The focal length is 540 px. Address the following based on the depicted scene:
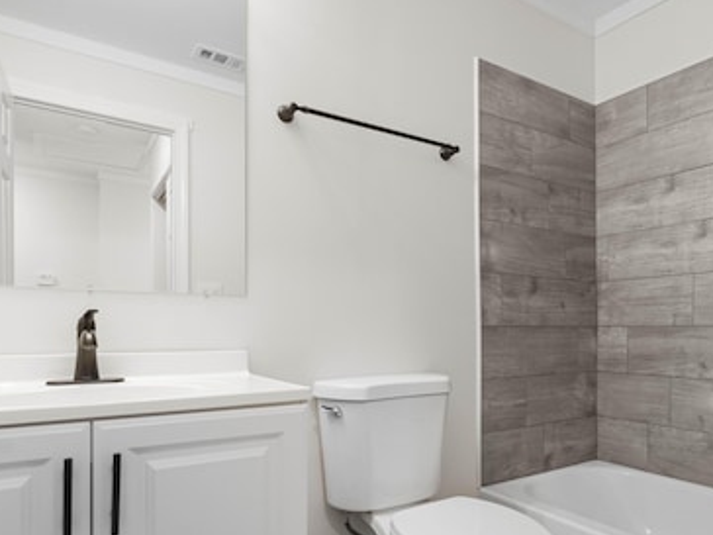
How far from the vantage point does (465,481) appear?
2.05 meters

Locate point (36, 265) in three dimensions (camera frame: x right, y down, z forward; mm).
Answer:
(-787, 1, 1480)

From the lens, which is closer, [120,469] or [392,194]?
[120,469]

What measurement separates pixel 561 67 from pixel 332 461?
1987mm

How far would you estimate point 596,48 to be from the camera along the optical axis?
258cm

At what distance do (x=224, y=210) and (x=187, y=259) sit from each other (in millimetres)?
183

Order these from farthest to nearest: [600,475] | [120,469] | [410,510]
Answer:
[600,475]
[410,510]
[120,469]

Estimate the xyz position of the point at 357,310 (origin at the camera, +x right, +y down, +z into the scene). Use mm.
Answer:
(15, 152, 1878)

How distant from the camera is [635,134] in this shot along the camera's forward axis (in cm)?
234

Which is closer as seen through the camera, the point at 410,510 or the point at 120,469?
the point at 120,469

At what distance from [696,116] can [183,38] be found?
75.3 inches

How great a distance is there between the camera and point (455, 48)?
216 cm

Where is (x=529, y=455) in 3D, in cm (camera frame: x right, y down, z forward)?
(74, 80, 219)

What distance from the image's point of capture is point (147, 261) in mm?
1588

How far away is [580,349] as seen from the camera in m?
2.37

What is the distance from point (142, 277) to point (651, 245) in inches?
77.4

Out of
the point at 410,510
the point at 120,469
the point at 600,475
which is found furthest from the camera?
the point at 600,475

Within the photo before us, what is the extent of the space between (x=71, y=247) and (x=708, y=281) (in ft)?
7.11

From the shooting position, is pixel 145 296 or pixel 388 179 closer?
pixel 145 296

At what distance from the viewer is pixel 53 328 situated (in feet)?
4.82

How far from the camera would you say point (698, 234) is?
204cm

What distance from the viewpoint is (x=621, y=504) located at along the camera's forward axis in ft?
6.93

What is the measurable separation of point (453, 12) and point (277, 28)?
0.77 meters
